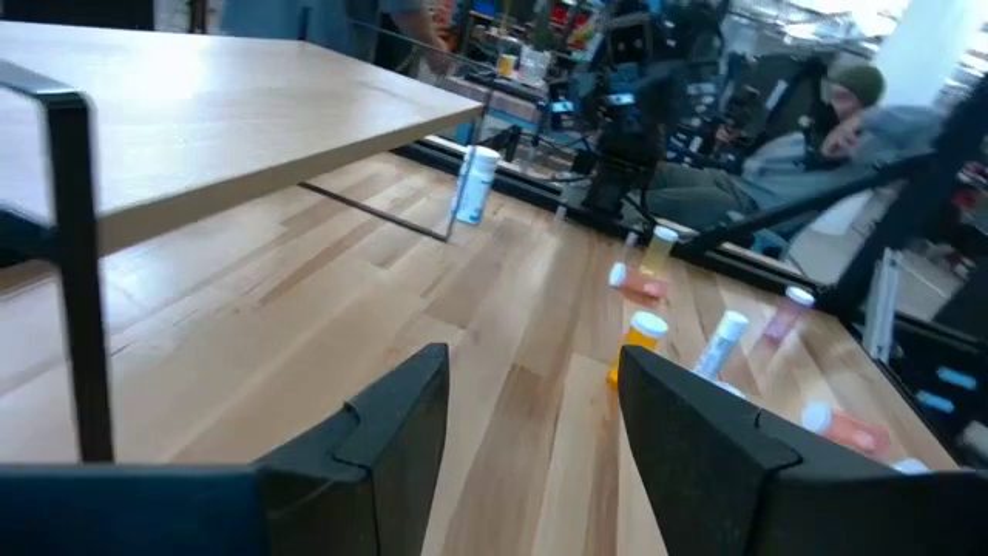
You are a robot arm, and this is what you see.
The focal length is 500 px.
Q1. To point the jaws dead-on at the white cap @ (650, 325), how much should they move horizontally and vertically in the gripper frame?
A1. 10.2 centimeters to the right, then 10.1 centimeters down

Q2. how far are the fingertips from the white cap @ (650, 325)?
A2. 28.1 centimeters

